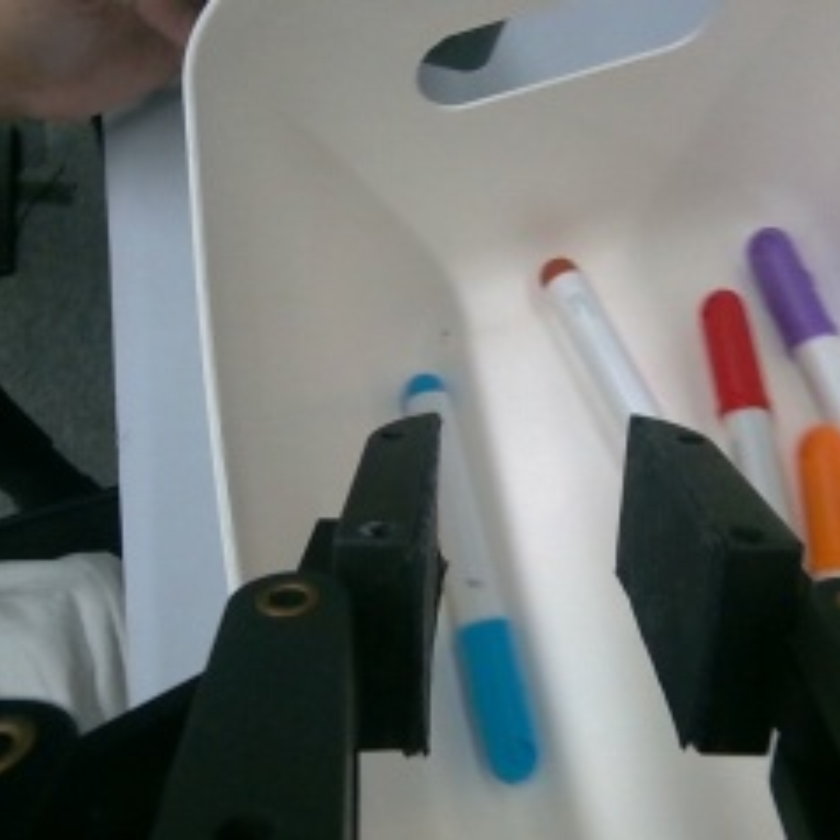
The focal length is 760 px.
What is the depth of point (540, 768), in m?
0.227
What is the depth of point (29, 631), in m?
0.348
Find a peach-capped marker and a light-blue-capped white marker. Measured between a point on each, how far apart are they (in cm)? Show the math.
Peach-capped marker: pixel (827, 456), depth ~ 23.3 cm
Light-blue-capped white marker: pixel (481, 621), depth ~ 23.1 cm
Offset in the image plane ~ 11.8 cm
Depth offset = 23.3 - 23.1 = 0.2 cm
Total distance = sqrt(offset in the image plane**2 + depth offset**2) = sqrt(11.8**2 + 0.2**2) = 11.8 cm
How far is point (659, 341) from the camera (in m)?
0.270
